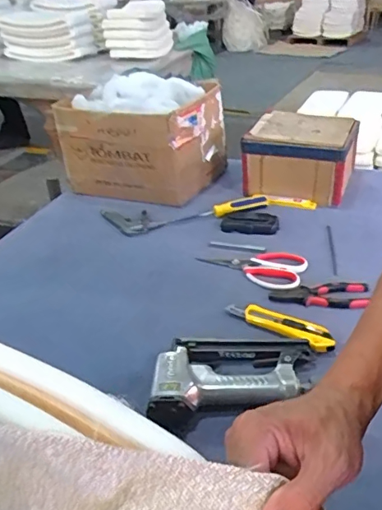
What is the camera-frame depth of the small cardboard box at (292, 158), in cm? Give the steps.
Opposite edges: (241, 157), (356, 157)
Real size across the view ≈ 24.6 cm
Apparent size = 356 - 241 = 115 px
Focal length ≈ 510 px
Depth = focal length * real size / apparent size = 510 * 24.6 / 115 = 109.1 cm
